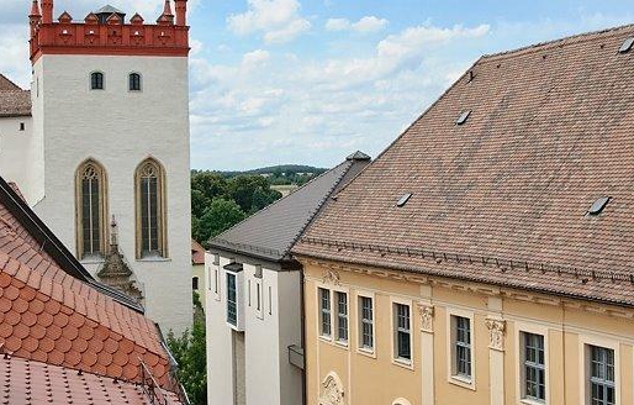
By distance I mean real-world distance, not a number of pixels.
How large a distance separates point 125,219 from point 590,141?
1098 inches

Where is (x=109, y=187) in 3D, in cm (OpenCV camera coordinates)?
(-881, -65, 4479)

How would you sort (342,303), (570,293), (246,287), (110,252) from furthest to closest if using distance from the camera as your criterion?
(110,252), (246,287), (342,303), (570,293)

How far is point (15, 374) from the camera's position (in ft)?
25.6

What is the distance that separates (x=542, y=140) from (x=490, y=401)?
18.3 ft

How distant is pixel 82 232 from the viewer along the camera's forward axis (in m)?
44.6

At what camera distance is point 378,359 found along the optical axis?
23.5 meters

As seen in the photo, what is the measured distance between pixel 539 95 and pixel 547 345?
728 cm

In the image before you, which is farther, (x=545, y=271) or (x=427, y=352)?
(x=427, y=352)

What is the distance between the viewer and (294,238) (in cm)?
2740

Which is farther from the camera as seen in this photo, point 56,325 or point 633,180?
point 633,180

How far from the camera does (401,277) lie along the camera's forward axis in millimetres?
21923

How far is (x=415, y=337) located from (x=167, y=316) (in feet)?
81.4

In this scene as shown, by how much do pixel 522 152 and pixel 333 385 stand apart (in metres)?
7.48

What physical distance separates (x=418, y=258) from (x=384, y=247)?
150 cm

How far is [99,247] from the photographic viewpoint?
147ft

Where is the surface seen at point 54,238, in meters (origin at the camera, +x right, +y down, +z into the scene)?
(-5.01, 0.70, 20.14)

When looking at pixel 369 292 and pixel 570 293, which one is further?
pixel 369 292

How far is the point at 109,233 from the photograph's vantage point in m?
44.8

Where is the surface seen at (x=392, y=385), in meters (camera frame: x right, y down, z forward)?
(1.60, 3.89, 22.88)

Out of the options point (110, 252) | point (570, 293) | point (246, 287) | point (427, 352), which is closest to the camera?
point (570, 293)

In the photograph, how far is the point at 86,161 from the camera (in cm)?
4468

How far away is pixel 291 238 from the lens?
1084 inches
